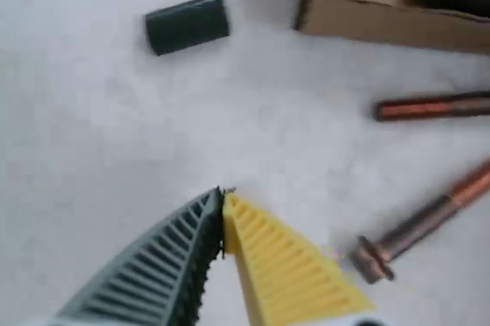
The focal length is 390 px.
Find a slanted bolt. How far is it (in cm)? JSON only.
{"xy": [435, 216], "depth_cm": 15.3}
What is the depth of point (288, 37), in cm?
17.0
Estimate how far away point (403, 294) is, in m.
0.158
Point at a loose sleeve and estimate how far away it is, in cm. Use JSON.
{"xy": [187, 24], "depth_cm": 15.5}
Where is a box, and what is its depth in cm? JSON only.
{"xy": [383, 17], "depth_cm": 14.3}
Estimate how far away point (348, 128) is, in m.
0.165
